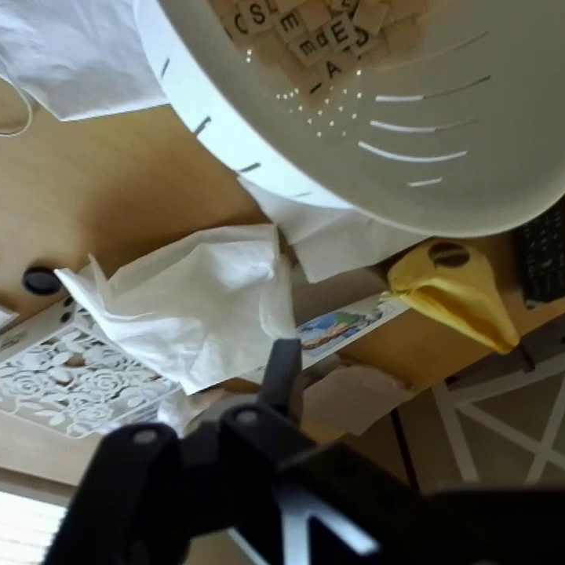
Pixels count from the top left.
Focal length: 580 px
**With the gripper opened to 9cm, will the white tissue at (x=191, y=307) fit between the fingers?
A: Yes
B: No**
B

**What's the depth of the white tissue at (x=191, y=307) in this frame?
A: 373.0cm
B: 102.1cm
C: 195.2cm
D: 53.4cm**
D

